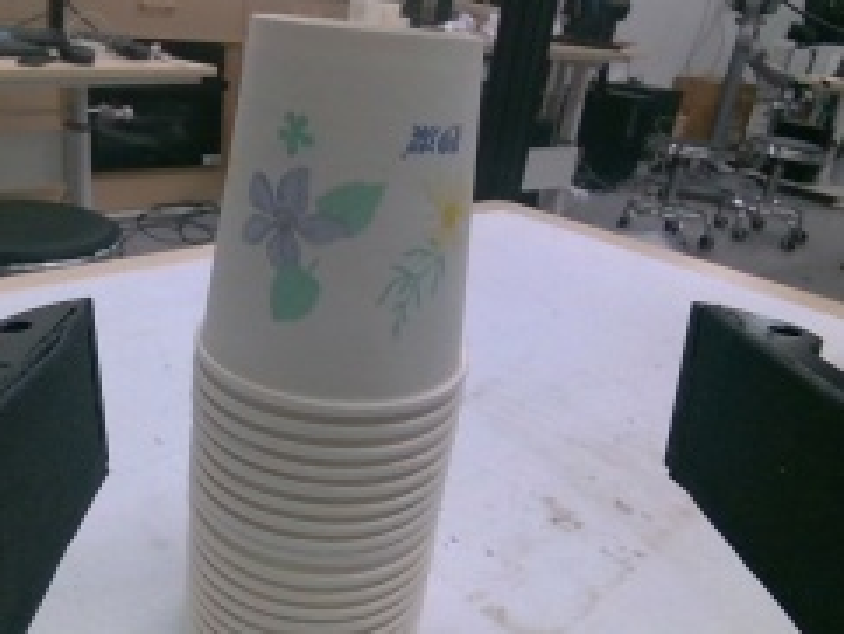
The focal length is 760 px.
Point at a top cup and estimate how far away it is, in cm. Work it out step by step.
Pixel: (341, 239)
Edge pixels: (326, 395), (367, 26)
Span in pixels = √((367 - 326)² + (395 - 26)²) = 371 px
True span ≈ 7.8 cm
Distance = focal length × true span / span in pixels = 760 × 7.8 / 371 = 16.0 cm
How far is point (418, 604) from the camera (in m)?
0.22
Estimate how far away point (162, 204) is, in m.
2.90
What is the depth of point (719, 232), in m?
3.39
